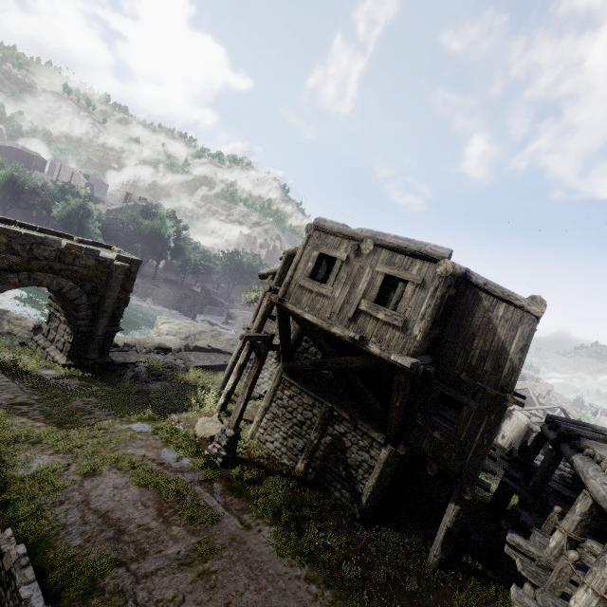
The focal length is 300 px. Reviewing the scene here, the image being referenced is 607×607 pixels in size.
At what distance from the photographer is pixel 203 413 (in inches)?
522

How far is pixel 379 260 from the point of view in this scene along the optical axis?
8.79 m

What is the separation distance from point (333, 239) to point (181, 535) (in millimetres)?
8747

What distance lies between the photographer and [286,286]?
10.3 meters

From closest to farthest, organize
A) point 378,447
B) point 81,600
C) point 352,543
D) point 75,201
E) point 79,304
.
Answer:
point 81,600 → point 352,543 → point 378,447 → point 79,304 → point 75,201

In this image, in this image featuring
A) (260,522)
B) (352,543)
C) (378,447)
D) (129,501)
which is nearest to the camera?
(129,501)

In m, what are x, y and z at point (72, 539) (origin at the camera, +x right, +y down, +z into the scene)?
(-4.66, 4.76, 6.13)

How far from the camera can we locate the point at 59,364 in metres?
13.8

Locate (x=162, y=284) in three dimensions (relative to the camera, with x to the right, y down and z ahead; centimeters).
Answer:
(-2586, -357, 5572)

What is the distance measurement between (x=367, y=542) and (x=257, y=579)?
12.7ft

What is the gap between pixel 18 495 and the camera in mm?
6586

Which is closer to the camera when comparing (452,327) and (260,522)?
(260,522)

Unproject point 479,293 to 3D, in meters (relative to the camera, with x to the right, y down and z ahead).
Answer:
(5.46, -0.31, 9.41)

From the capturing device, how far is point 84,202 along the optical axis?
150 feet

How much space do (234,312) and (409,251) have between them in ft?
167

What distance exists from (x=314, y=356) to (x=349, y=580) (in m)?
6.48

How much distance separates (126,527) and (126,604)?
1641 mm

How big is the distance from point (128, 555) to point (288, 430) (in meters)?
6.35

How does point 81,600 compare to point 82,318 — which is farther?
point 82,318

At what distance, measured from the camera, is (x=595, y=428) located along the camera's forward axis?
13195mm

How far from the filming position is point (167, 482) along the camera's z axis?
838cm

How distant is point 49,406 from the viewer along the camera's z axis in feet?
33.3
